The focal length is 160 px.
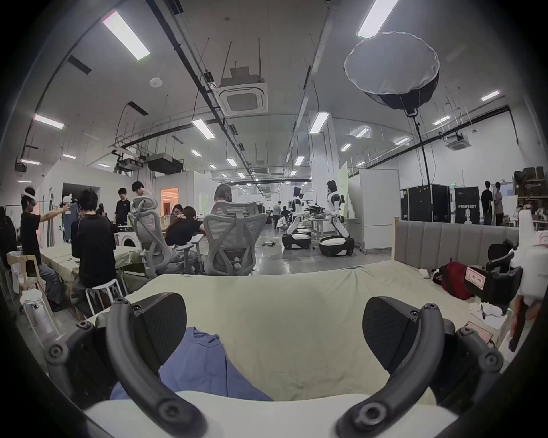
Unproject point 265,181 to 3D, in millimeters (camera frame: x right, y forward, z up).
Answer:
(-440, 7627, 1837)

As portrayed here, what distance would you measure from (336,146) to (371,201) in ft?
12.344

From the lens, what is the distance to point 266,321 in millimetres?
597

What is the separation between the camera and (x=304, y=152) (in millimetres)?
7012

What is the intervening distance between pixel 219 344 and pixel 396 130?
9.460 meters

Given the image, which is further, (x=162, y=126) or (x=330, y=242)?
(x=162, y=126)

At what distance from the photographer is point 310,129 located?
171.21 inches

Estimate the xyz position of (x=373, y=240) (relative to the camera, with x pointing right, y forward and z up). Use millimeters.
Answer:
(2080, 2994, -443)

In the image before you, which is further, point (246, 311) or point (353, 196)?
point (353, 196)

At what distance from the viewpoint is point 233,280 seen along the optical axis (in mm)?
1052

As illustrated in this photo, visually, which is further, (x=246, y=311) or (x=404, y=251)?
(x=404, y=251)

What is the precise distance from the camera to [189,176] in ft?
20.626

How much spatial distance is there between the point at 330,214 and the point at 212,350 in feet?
9.603

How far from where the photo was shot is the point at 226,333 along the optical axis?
0.512m

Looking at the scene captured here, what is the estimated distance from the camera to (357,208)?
3333 millimetres

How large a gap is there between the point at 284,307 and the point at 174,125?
6892mm

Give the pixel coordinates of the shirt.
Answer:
(201, 364)

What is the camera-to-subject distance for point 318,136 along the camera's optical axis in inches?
228.02
